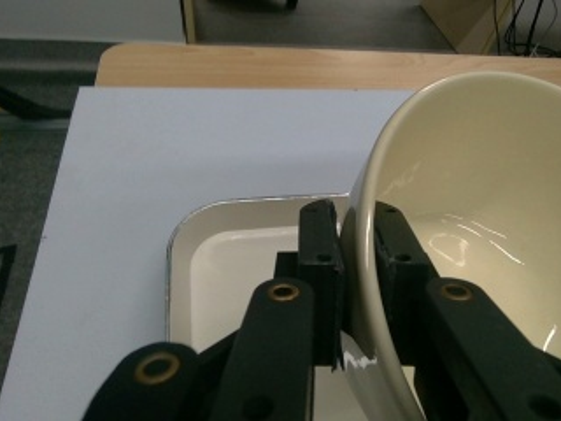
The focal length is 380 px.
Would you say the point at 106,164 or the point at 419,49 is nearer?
the point at 106,164

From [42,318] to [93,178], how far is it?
0.271ft

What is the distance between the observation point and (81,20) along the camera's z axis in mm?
1177

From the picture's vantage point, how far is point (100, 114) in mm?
256

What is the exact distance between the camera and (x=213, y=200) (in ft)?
0.729

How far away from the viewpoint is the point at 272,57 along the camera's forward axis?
1.175ft

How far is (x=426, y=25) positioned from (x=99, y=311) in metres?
1.931

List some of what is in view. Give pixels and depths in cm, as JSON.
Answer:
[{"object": "small white tray", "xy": [227, 255], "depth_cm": 19.9}]

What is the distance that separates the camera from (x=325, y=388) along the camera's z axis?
0.161 metres

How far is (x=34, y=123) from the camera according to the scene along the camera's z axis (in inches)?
43.67

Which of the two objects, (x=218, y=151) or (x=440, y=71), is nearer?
(x=218, y=151)

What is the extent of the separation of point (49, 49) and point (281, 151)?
1.307m

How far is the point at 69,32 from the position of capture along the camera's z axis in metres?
1.208

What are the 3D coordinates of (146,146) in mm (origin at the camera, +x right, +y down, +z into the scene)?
(-83, -40, 243)

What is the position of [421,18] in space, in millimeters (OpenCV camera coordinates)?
(667, -907, 1741)

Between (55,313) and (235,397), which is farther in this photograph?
(55,313)

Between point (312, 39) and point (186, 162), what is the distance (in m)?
1.436

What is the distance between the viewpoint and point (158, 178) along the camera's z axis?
229 millimetres
